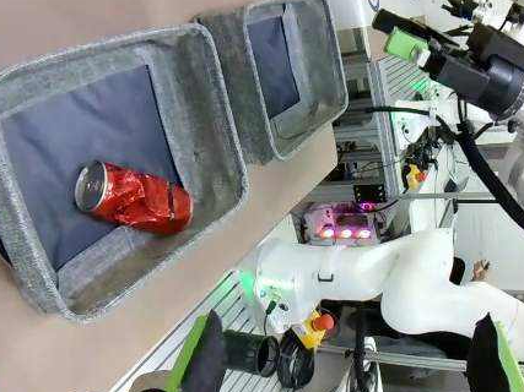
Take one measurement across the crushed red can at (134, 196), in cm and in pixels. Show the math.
True span ≈ 6.2 cm
Endpoints: (127, 226), (141, 172)
Span in pixels = √((141 - 127)² + (226 - 172)²) = 56 px
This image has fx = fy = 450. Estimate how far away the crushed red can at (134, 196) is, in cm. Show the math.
Depth = focal length · true span / span in pixels = 450 · 6.2 / 56 = 49.8 cm
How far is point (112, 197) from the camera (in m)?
0.43
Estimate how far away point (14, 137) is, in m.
0.38
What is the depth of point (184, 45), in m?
0.50
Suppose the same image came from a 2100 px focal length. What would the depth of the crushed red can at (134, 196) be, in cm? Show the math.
Depth = focal length · true span / span in pixels = 2100 · 6.2 / 56 = 232.5 cm
